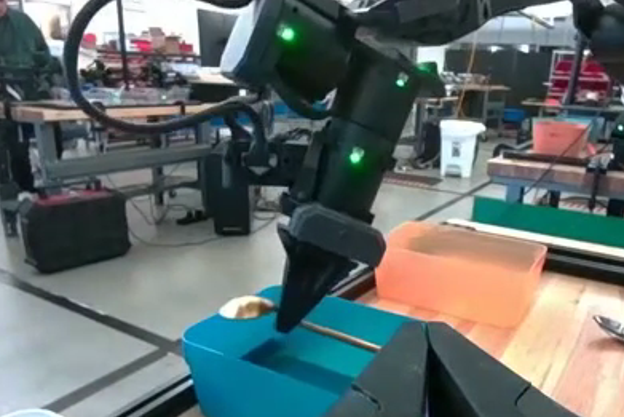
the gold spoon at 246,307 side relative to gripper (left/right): left
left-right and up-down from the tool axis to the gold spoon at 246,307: 123 mm to the left and 132 mm down
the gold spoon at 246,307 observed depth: 432 mm
